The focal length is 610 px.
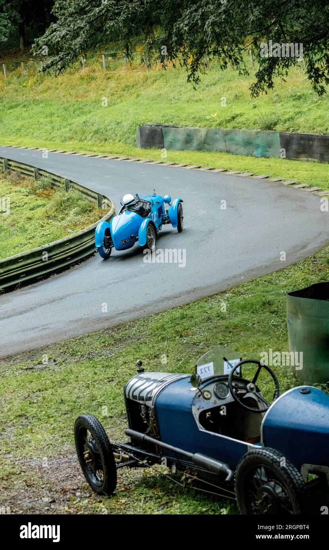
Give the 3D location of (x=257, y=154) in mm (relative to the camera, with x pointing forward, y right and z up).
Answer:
(27594, 4246, 5490)

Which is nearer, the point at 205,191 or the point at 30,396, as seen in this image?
the point at 30,396

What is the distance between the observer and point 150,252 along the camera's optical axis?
55.0 feet

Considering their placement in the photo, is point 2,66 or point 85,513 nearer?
point 85,513

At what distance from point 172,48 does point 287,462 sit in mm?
9332

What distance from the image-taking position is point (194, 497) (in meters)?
5.61

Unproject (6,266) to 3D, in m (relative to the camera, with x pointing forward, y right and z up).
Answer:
(15.47, -4.03, 0.21)

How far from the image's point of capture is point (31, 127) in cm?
4247

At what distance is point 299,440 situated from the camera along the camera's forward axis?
4594 mm

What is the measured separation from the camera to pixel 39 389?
9195 millimetres

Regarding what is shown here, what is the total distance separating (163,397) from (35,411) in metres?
3.17

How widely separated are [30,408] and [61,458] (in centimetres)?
170

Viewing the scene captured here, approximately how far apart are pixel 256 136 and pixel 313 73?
13813mm

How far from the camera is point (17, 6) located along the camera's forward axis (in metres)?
61.2

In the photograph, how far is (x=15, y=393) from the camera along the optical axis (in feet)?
30.1

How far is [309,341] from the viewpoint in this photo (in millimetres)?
7512

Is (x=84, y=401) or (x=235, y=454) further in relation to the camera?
(x=84, y=401)

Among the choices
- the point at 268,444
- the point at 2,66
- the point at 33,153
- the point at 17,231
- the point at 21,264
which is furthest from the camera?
the point at 2,66

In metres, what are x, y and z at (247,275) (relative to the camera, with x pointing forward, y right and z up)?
(13.98, 1.91, -0.01)

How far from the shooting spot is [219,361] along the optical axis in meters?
5.74

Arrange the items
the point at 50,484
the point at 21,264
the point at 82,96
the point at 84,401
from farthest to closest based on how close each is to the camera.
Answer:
the point at 82,96 > the point at 21,264 > the point at 84,401 > the point at 50,484

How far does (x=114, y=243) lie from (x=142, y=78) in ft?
102

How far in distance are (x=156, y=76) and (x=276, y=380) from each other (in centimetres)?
4131
